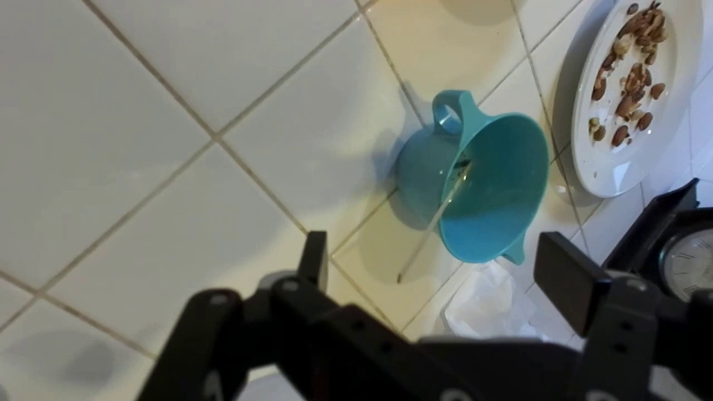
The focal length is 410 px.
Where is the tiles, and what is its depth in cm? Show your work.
Position in the image: (328, 123)
Opposite edges: (275, 195), (397, 86)
Size in the image = sqrt((397 - 275)^2 + (195 - 86)^2) = 164 px
Physical size: about 10.5 cm
Distance = focal length * physical size / size in the image = 410 * 10.5 / 164 = 26.2 cm
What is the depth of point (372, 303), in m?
0.314
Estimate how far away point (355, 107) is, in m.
0.253
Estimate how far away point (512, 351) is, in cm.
9.3
